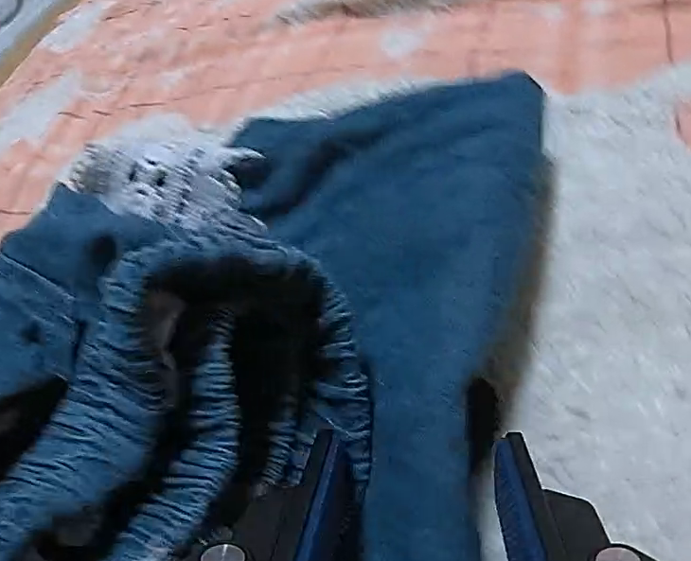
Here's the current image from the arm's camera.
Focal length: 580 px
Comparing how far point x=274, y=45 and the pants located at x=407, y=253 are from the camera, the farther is point x=274, y=45.
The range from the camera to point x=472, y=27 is 22.5 cm.
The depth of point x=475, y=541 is 10.7 cm.
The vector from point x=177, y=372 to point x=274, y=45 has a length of 21.9 cm.
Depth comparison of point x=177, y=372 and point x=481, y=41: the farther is point x=481, y=41.
